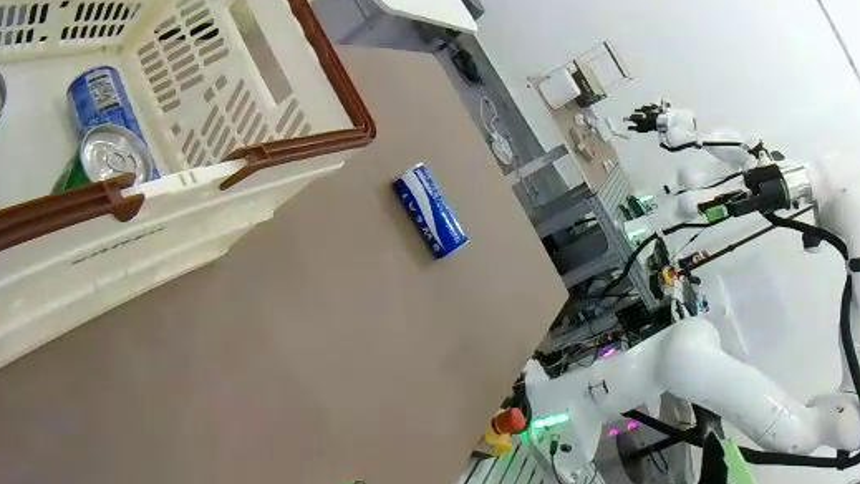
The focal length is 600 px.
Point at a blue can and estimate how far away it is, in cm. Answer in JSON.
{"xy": [418, 193], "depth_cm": 81.9}
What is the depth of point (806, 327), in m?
3.78
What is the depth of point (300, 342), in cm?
56.9
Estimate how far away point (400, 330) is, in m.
0.72
